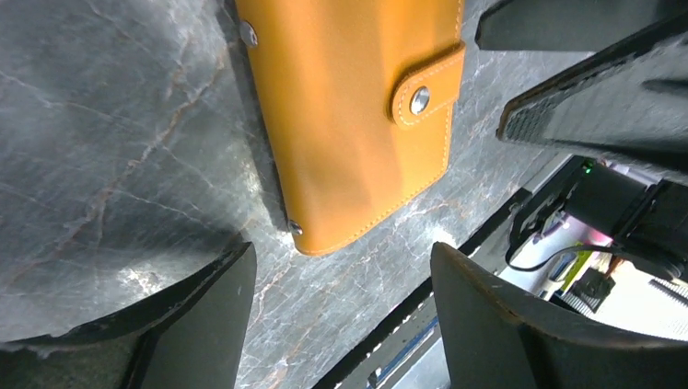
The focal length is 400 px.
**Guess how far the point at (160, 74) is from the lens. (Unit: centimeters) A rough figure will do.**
It's roughly 10 centimeters from the lens.

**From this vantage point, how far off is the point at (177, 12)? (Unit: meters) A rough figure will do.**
0.09 meters from the camera.

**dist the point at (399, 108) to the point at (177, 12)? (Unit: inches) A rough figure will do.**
approx 3 inches

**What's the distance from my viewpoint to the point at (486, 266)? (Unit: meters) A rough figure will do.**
0.39 meters.

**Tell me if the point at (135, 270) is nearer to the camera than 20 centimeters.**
yes

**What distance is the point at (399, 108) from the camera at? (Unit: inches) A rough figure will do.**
Its depth is about 5 inches.

